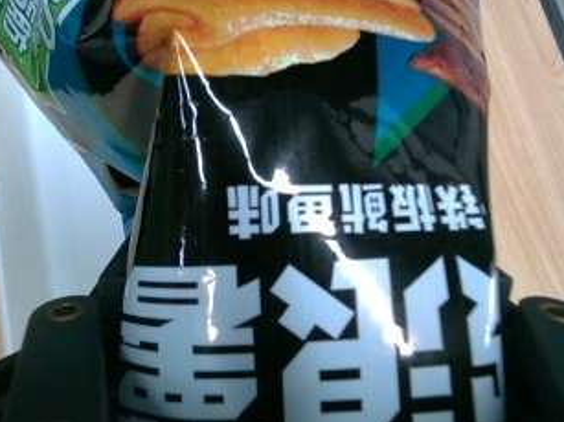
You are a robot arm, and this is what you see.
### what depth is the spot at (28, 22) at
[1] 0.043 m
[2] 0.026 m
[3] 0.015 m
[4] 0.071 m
[4]

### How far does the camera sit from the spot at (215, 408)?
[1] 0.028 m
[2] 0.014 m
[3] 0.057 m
[3]

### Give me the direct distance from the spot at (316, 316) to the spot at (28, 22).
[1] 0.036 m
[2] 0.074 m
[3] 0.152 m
[2]

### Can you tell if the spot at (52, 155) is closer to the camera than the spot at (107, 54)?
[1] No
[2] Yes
[1]

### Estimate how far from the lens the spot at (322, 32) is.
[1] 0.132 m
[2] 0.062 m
[2]

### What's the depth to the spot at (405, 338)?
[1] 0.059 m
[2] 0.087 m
[1]

